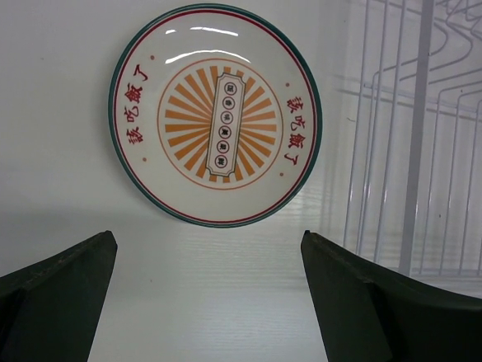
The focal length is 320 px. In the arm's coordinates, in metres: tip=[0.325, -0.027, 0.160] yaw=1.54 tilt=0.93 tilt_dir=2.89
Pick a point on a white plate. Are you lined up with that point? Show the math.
White plate: pixel (215, 103)
Going straight down, the gripper lands at: (166, 223)
Error right in the image ≈ 0.046 m
Error up in the image ≈ 0.112 m
Image right, in the arm's axes = (cos(yaw), sin(yaw)) = (cos(1.54), sin(1.54)) = (0.031, 1.000)
Image up, in the arm's axes = (-sin(yaw), cos(yaw)) = (-1.000, 0.031)
Move = error right · image right + error up · image up = 0.046 · (0.031, 1.000) + 0.112 · (-1.000, 0.031) = (-0.111, 0.049) m
New position = tip + move = (0.325, -0.027) + (-0.111, 0.049) = (0.214, 0.022) m
Length of the move = √((-0.111)² + 0.049²) = 0.121 m
Lined up (within 0.02 m)? 0.121 ≥ 0.02, so no
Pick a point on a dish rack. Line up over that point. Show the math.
Dish rack: pixel (413, 220)
Going straight down, the gripper lands at: (166, 223)
Error right in the image ≈ 0.290 m
Error up in the image ≈ -0.004 m
Image right, in the arm's axes = (cos(yaw), sin(yaw)) = (cos(1.54), sin(1.54)) = (0.031, 1.000)
Image up, in the arm's axes = (-sin(yaw), cos(yaw)) = (-1.000, 0.031)
Move = error right · image right + error up · image up = 0.290 · (0.031, 1.000) + (-0.004) · (-1.000, 0.031) = (0.013, 0.290) m
New position = tip + move = (0.325, -0.027) + (0.013, 0.290) = (0.338, 0.263) m
Length of the move = √(0.013² + 0.290²) = 0.290 m
Lined up before moving (within 0.02 m)? 0.290 ≥ 0.02, so no
